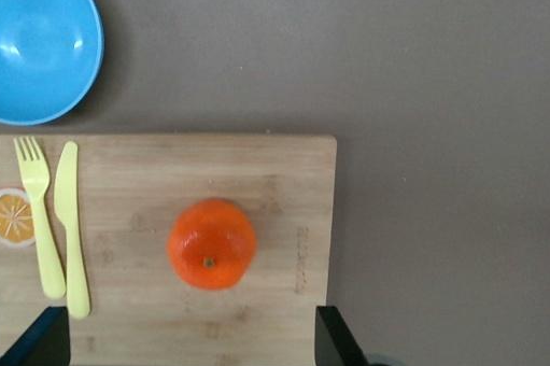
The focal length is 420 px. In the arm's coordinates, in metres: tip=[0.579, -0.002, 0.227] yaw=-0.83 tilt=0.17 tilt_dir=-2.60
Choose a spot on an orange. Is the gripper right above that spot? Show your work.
Orange: at (212, 239)
Where the gripper would land: (216, 166)
Offset right in the picture ≈ -0.002 m
Offset up in the picture ≈ -0.044 m
Picture right, in the arm's axes = (cos(yaw), sin(yaw)) = (cos(-0.83), sin(-0.83)) = (0.675, -0.738)
Picture up, in the arm's axes = (-sin(yaw), cos(yaw)) = (0.738, 0.675)
Move = offset right * picture right + offset up * picture up = -0.002 * (0.675, -0.738) + (-0.044) * (0.738, 0.675) = (-0.034, -0.028) m
New position = tip + move = (0.579, -0.002) + (-0.034, -0.028) = (0.545, -0.030) m
Length of the move = sqrt((-0.034)^2 + (-0.028)^2) = 0.044 m
Lined up (within 0.02 m)? 0.044 >= 0.02, so no
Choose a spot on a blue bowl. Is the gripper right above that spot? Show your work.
Blue bowl: at (14, 33)
Where the gripper would land: (216, 166)
Offset right in the picture ≈ -0.169 m
Offset up in the picture ≈ 0.118 m
Picture right, in the arm's axes = (cos(yaw), sin(yaw)) = (cos(-0.83), sin(-0.83)) = (0.675, -0.738)
Picture up, in the arm's axes = (-sin(yaw), cos(yaw)) = (0.738, 0.675)
Move = offset right * picture right + offset up * picture up = -0.169 * (0.675, -0.738) + 0.118 * (0.738, 0.675) = (-0.027, 0.204) m
New position = tip + move = (0.579, -0.002) + (-0.027, 0.204) = (0.552, 0.202) m
Length of the move = sqrt((-0.027)^2 + 0.204^2) = 0.206 m
Lined up (within 0.02 m)? 0.206 >= 0.02, so no
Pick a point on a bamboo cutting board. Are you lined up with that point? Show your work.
Bamboo cutting board: at (147, 320)
Where the gripper would land: (216, 166)
Offset right in the picture ≈ -0.071 m
Offset up in the picture ≈ -0.155 m
Picture right, in the arm's axes = (cos(yaw), sin(yaw)) = (cos(-0.83), sin(-0.83)) = (0.675, -0.738)
Picture up, in the arm's axes = (-sin(yaw), cos(yaw)) = (0.738, 0.675)
Move = offset right * picture right + offset up * picture up = -0.071 * (0.675, -0.738) + (-0.155) * (0.738, 0.675) = (-0.162, -0.052) m
New position = tip + move = (0.579, -0.002) + (-0.162, -0.052) = (0.417, -0.054) m
Length of the move = sqrt((-0.162)^2 + (-0.052)^2) = 0.170 m
Lined up (within 0.02 m)? 0.170 >= 0.02, so no
